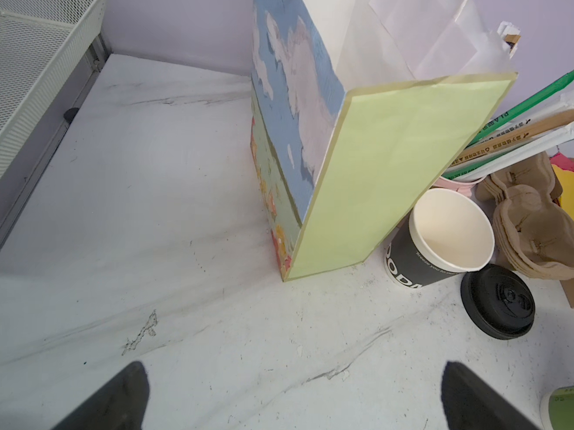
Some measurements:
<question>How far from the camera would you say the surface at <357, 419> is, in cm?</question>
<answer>30.5 centimetres.</answer>
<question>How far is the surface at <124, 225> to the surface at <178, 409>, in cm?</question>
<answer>20.8 centimetres.</answer>
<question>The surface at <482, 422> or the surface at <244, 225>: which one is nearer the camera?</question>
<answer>The surface at <482, 422>.</answer>
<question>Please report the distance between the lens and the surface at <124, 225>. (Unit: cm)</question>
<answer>37.6 centimetres.</answer>
